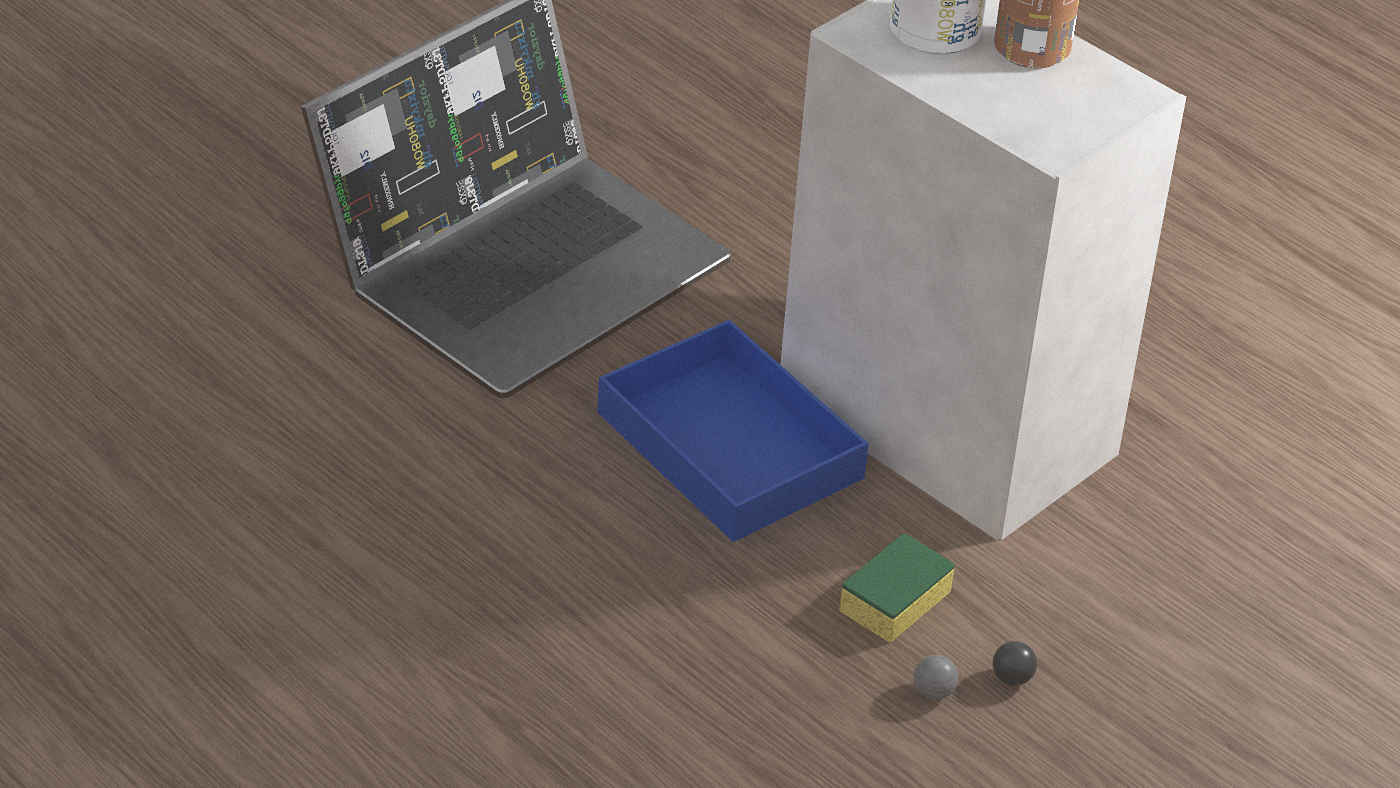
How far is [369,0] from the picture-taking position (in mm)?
3841

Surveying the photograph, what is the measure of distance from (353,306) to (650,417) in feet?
1.190

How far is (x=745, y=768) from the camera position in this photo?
2.934m

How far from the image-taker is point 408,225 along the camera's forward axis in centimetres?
344.2

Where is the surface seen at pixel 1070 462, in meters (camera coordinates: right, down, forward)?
(0.378, 0.070, 3.211)

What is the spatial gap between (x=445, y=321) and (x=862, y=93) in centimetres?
59.7

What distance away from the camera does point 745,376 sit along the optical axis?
3347 millimetres

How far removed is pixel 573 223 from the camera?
3514 mm

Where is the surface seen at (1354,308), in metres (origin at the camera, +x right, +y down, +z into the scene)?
(0.726, -0.095, 3.492)

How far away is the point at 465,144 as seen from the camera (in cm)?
347.5

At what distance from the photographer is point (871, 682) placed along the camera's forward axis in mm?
3025

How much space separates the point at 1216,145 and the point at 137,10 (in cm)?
130.1

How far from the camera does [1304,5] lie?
3.939 m

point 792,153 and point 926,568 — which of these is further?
point 792,153

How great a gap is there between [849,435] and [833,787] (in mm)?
444

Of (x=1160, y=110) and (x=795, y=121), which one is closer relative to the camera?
(x=1160, y=110)

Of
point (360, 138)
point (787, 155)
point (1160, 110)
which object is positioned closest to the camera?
point (1160, 110)
